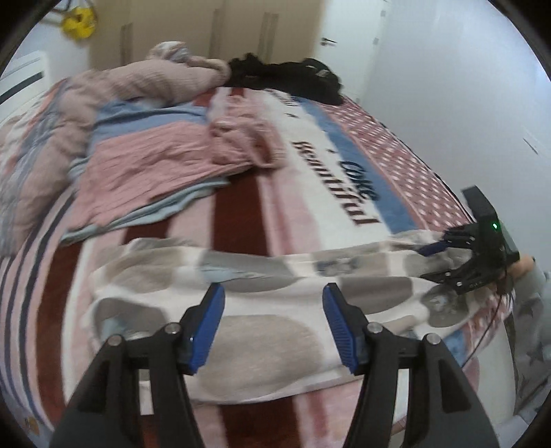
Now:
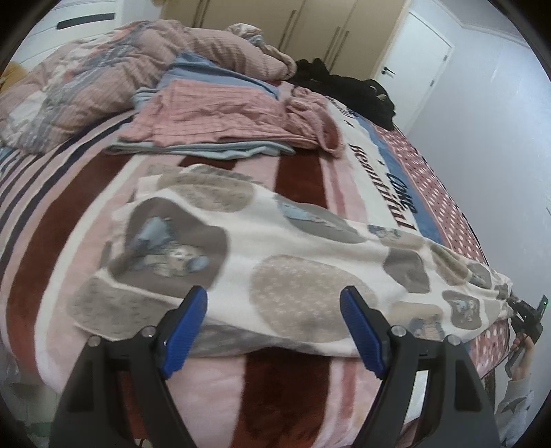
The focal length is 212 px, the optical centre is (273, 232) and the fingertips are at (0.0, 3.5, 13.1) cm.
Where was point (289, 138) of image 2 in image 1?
[218, 172]
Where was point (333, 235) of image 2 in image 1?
[262, 285]
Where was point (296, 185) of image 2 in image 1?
[233, 224]
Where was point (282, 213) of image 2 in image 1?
[205, 279]
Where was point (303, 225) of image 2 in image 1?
[228, 286]
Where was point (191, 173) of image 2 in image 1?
[129, 254]
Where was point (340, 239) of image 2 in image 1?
[270, 287]
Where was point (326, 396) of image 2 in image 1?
[297, 424]
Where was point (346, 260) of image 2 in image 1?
[284, 304]
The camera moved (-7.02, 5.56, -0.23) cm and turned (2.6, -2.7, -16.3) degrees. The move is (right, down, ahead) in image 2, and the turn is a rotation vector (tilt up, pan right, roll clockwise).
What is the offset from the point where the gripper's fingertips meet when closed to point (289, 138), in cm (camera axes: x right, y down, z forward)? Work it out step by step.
Same point in image 1: (218, 172)
Lens distortion: too large to triangulate
Depth ≈ 31.9 cm
Right of the camera ≈ 2.6 cm
Down from the camera ≈ -15.1 cm
Offset = (right, down, depth) − fingertips = (2.6, -15.1, 31.9) − (0.0, 3.5, 13.1) = (2.6, -18.6, 18.8) cm
Between the fingers? no
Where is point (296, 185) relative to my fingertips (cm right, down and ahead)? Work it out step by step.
Same point in image 1: (233, 224)
Lens distortion: small
With the camera's turn undone = (233, 224) rotated by (-2.6, 2.7, 16.3) degrees = (246, 224)
Disparity in x = 246 − 296 = -50 px
Pixels from centre = 246 − 273 = -27 px
Depth = (focal length × move right − pixels from centre × move ahead) / disparity = (212 × (-7.02) − (-27) × (-0.23)) / (-50) = (-1488.24 − 6.21) / (-50) = -1494.45 / (-50) = 29.9 cm
Right of the camera ≈ 3.3 cm
Down from the camera ≈ -6.8 cm
Offset = (right, down, depth) − fingertips = (3.3, -6.8, 29.9) − (0.0, 3.5, 13.1) = (3.3, -10.3, 16.8) cm
Between the fingers? no
